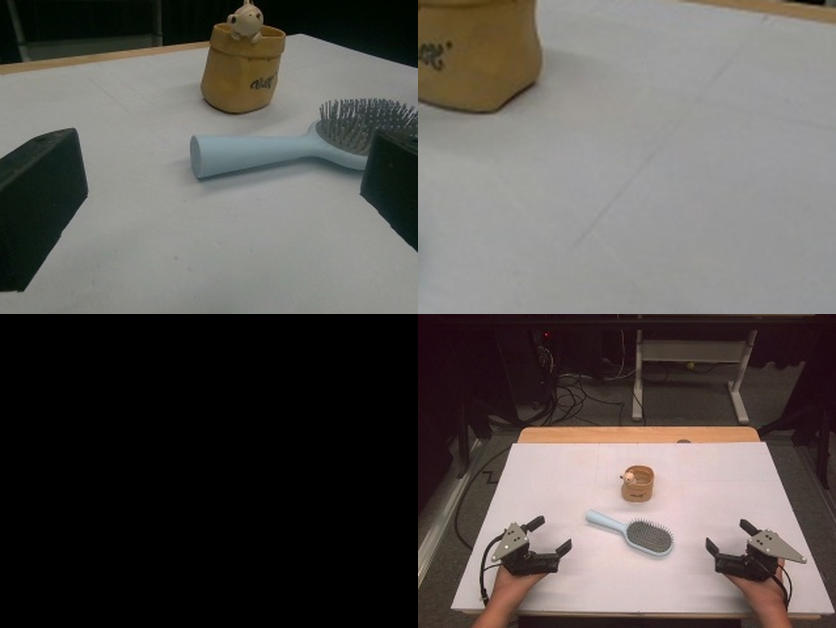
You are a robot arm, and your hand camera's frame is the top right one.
Estimate depth: point x=530, y=242. In mm, please. A rough figure will do. Just the number.
210

Say whether the pot at x=460, y=19 sits closer to the lens than point x=564, y=53 does.
Yes

Say the depth of point x=520, y=71. In mm, please. A rough figure will do. Just the number.
297

Verify: point x=772, y=102 has smaller depth from the camera than point x=533, y=297.
No

From where this photo was taken, how far away is point x=730, y=138 in mm? A rough figure will do. Just the number.
275

What's the depth of point x=707, y=164 in this frame in mm? A rough figure will do. Just the number.
255

What is the distance between the pot at x=460, y=19 and point x=530, y=242, measured point to point in mm? A rough figure will do. Just the number.
119

